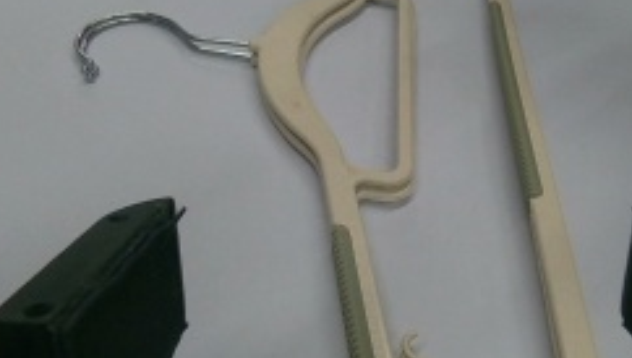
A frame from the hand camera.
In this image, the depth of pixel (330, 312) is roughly 18.3 centimeters.
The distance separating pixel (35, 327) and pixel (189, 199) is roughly 14.7 centimeters.
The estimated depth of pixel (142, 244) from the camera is 8.3 centimeters.
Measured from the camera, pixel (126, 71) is 25.7 centimeters away.
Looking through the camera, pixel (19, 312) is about 6.6 centimeters away.
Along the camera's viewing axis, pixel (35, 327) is 6.4 centimeters out.
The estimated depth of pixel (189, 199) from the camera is 21.0 centimeters.
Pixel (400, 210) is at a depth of 21.6 centimeters.
